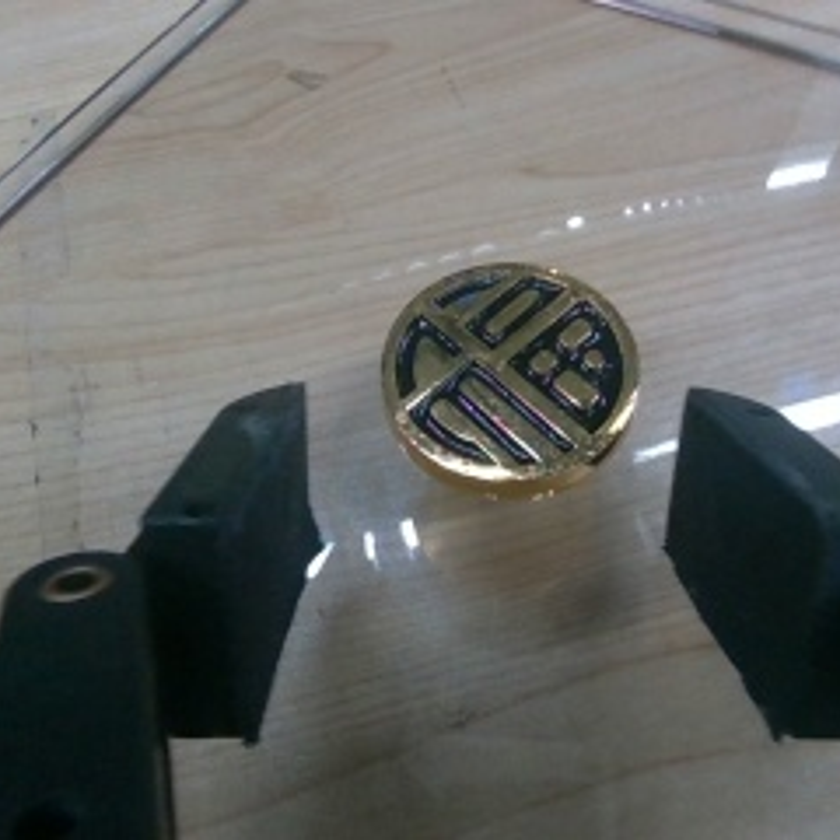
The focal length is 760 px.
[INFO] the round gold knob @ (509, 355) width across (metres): 0.032
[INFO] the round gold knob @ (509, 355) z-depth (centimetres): 9.8
